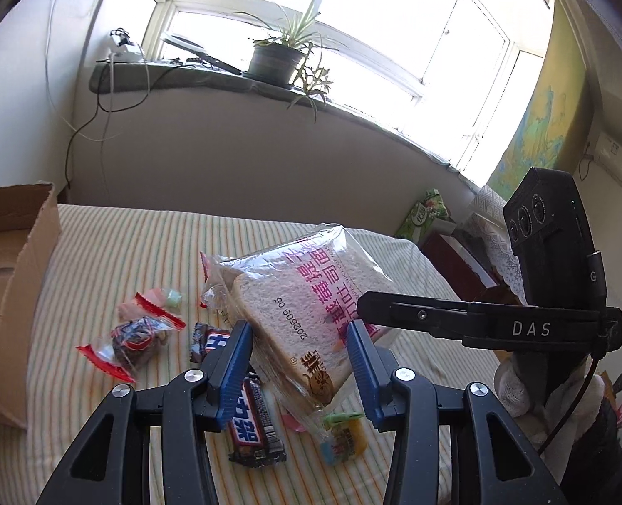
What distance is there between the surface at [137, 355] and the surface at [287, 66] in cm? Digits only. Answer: 67.9
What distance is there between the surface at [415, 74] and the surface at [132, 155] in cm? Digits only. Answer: 171.3
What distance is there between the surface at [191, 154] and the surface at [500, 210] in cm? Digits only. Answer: 152.4
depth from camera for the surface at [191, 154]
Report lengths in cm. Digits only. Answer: 55.1
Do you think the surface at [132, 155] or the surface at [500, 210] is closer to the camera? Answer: surface at [132, 155]
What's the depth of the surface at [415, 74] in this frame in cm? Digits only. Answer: 131.4
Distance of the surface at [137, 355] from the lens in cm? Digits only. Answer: 14.3
